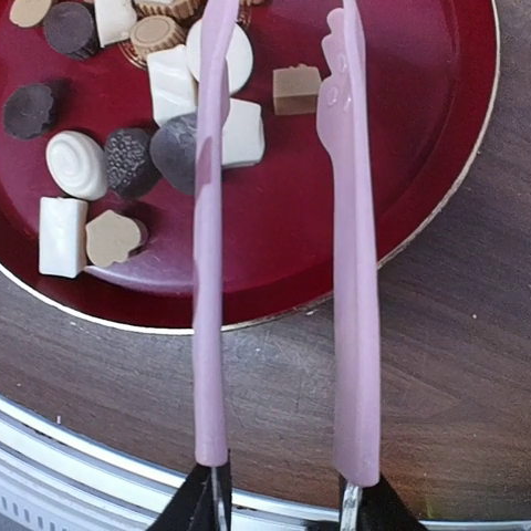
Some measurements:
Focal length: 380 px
to reach the red plate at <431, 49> the gripper should move how much each direction in its frame
(Unit: metres) Number only. Positive means left and up and forward. Answer: -0.075, +0.122, +0.124
If you want to line up with the chocolate at <31, 107>, is it a left or a right move? Answer: left
vertical offset of the chocolate at <31, 107> from the tool axis in the tool frame, in metres? Number only. Positive means up. Answer: +0.097
What's the forward offset of the chocolate at <31, 107> from the fingertips along the tool axis, in metres? Number only. Answer: 0.095
